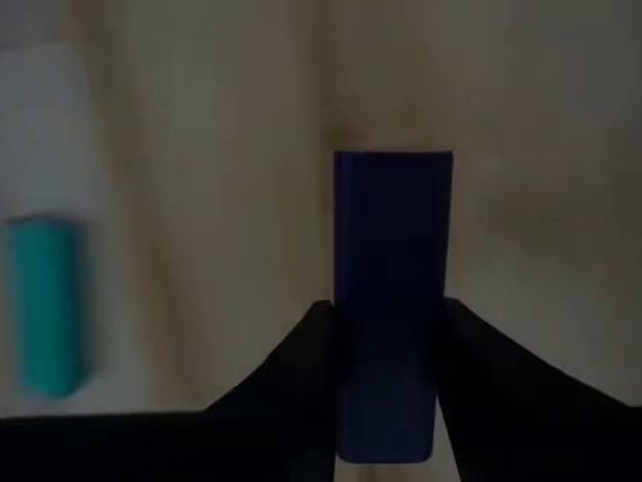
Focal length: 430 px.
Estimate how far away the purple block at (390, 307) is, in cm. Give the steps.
Actual size ≈ 2.3 cm
Opposite edges: (336, 307), (440, 307)
Size in pixels = 440 − 336 = 104 px
Distance from the camera = focal length × actual size ÷ size in pixels = 430 × 2.3 ÷ 104 = 9.5 cm
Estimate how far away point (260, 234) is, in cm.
16.4
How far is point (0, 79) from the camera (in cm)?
16.6
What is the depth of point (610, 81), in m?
0.134
